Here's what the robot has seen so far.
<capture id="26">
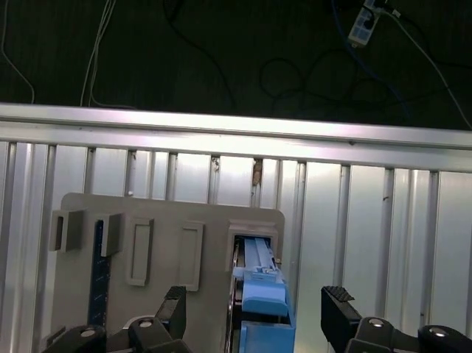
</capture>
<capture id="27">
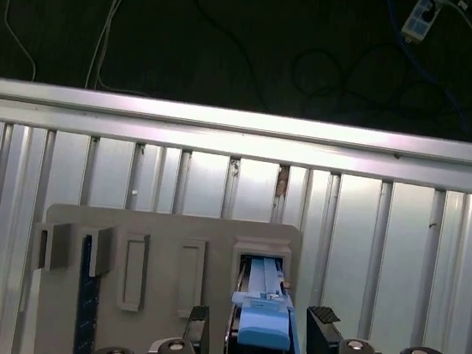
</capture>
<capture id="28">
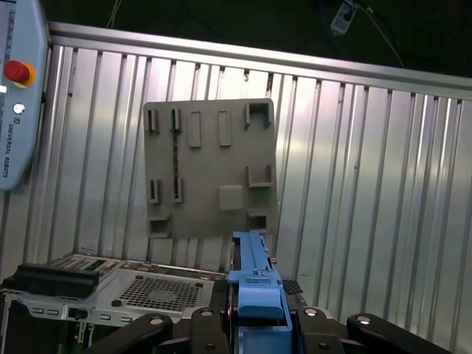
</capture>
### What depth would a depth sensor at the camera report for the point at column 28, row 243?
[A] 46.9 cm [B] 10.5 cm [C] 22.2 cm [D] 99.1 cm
A

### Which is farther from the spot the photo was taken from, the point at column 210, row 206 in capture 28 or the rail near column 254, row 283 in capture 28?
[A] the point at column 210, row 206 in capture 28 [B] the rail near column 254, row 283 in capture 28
A

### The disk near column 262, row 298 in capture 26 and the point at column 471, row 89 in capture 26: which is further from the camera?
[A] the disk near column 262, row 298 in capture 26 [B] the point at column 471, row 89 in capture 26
B

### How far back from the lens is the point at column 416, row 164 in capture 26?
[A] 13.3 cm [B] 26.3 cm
B

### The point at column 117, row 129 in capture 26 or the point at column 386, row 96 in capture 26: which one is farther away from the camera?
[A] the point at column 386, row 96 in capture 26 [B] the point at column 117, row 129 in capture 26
A

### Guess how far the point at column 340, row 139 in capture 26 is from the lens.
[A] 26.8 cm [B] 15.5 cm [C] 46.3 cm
A

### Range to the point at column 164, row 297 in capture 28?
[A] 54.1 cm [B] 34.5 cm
B

